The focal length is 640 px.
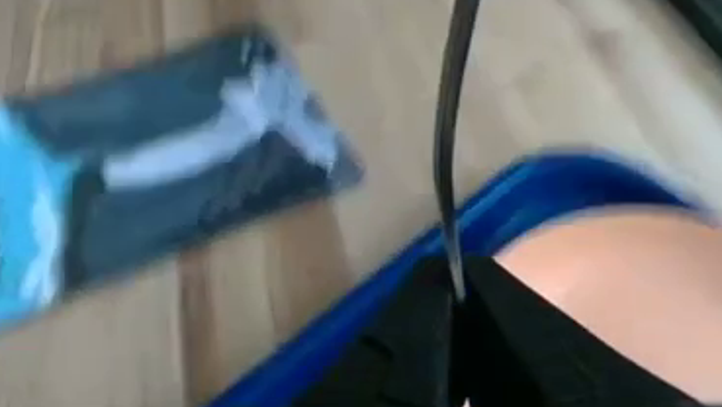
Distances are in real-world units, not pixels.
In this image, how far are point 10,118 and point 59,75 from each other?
0.166 feet

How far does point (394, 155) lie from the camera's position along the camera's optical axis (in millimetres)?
397

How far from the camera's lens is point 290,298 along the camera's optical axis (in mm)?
330

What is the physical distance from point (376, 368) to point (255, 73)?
379mm

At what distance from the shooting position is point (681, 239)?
0.332 metres

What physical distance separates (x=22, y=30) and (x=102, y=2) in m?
0.059

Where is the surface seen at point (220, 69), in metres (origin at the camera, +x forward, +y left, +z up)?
(0.425, 0.093, 0.090)

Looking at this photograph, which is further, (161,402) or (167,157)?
(167,157)

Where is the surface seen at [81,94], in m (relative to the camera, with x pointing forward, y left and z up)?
(0.407, 0.176, 0.069)

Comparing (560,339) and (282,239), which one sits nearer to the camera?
(560,339)

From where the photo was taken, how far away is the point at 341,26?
47.7 centimetres

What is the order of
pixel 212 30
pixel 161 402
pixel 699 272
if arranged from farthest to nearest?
pixel 212 30 > pixel 699 272 > pixel 161 402

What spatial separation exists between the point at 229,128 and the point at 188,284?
108mm

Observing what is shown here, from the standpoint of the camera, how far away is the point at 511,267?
0.316m

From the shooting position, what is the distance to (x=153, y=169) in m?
0.373

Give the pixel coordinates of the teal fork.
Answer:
(462, 55)

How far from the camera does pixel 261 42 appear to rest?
1.442 feet

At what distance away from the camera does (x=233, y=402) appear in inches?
11.10
